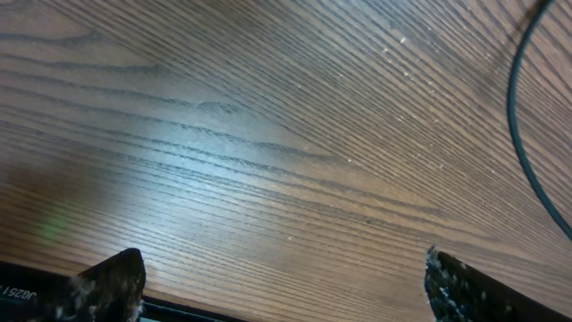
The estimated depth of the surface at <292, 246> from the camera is 241mm.
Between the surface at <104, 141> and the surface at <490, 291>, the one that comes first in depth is the surface at <490, 291>.
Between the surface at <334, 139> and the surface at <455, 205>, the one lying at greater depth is the surface at <455, 205>.
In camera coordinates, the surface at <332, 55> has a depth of 161mm.
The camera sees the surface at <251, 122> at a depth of 179mm.
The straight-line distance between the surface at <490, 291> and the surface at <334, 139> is 131mm.
